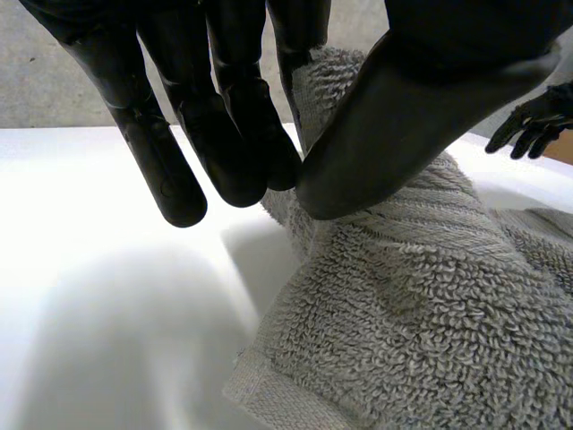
**Question:** Which is farther out, the spot at (11, 172) or the spot at (88, 360)?
**Answer:** spot at (11, 172)

**Question:** Estimate depth: the spot at (220, 265). [inches]
**Answer:** 13.2

**Question:** Kindly provide the distance between the spot at (110, 168) and the spot at (29, 122). [inches]
**Answer:** 7.5

**Question:** the depth at the spot at (29, 122) (inches)?
**Answer:** 21.3

**Question:** Tell me the depth offset from the spot at (111, 353) to the spot at (110, 168). [inches]
**Answer:** 9.1

**Question:** How far does the spot at (53, 307) lie from the point of view of this shot (inches)?
**Answer:** 10.9

